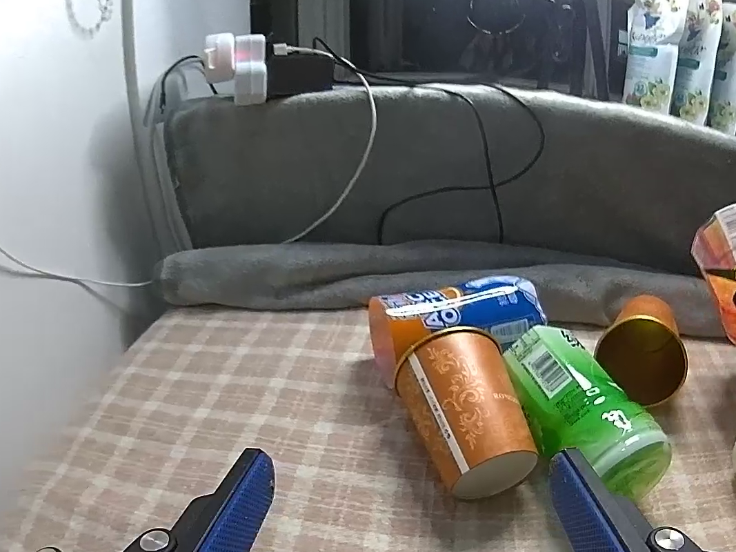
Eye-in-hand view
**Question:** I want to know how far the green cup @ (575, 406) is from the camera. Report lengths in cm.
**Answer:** I'd estimate 21.9 cm.

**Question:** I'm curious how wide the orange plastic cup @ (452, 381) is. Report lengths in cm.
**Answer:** I'd say 5.7 cm.

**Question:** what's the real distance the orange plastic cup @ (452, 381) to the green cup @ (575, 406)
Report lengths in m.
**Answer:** My estimate is 0.070 m.

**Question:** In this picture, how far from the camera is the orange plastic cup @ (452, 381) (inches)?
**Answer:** Roughly 9.1 in.

